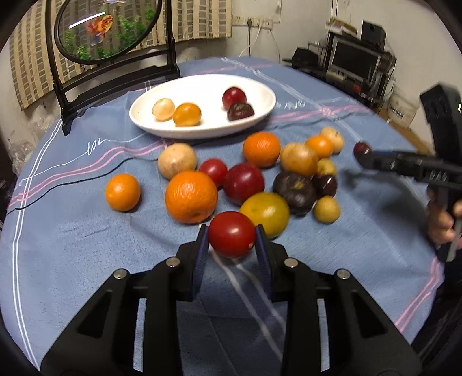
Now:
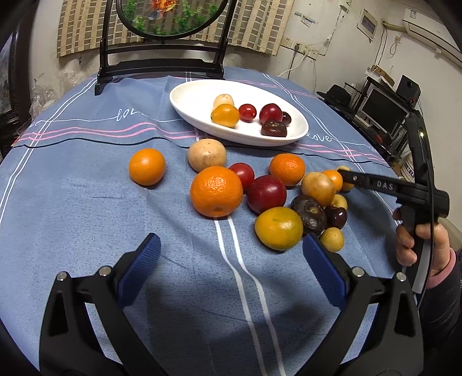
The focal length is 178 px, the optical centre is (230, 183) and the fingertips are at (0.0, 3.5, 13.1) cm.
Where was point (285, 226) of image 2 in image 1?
[265, 214]
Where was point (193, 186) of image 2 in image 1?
[165, 200]
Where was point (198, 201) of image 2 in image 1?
[174, 212]
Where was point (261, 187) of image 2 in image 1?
[234, 179]
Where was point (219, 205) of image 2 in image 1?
[194, 211]
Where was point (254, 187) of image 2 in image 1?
[228, 180]
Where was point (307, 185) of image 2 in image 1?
[286, 160]
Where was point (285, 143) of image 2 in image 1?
[256, 122]
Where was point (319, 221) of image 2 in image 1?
[306, 195]
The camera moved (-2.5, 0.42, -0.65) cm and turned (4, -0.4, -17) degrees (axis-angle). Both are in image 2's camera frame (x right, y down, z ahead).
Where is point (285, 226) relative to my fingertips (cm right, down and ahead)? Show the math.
Same point in image 1: (265, 214)
Lens distortion: small
Without the rotation = (265, 214) rotated by (-4, 0.4, 17) degrees = (254, 236)
Disparity in x = 254 - 285 = -31 px
Pixels from centre = 254 - 230 = 24 px
Depth = (focal length × move right - pixels from centre × move ahead) / disparity = (178 × (-2.5) - 24 × (-0.65)) / (-31) = (-445 - (-15.6)) / (-31) = -429.4 / (-31) = 13.9 cm
Right of the camera ≈ 4.4 cm
Down from the camera ≈ 3.6 cm
Offset = (right, down, depth) - fingertips = (4.4, 3.6, 13.9) - (0.0, 3.5, 13.1) = (4.4, 0.1, 0.8) cm
Between the fingers? maybe
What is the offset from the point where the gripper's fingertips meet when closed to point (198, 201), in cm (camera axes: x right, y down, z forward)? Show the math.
Same point in image 1: (174, 212)
Lens distortion: too large to triangulate
Depth by eye ≈ 14.3 cm
Right of the camera = (x - centre x) × depth / focal length = (198 - 230) × 14.3 / 178 = -2.6 cm
Down from the camera = (y - centre y) × depth / focal length = (201 - 183) × 14.3 / 178 = 1.4 cm
Offset = (right, down, depth) - fingertips = (-2.6, 1.4, 14.3) - (0.0, 3.5, 13.1) = (-2.6, -2.1, 1.2) cm
Between the fingers? no
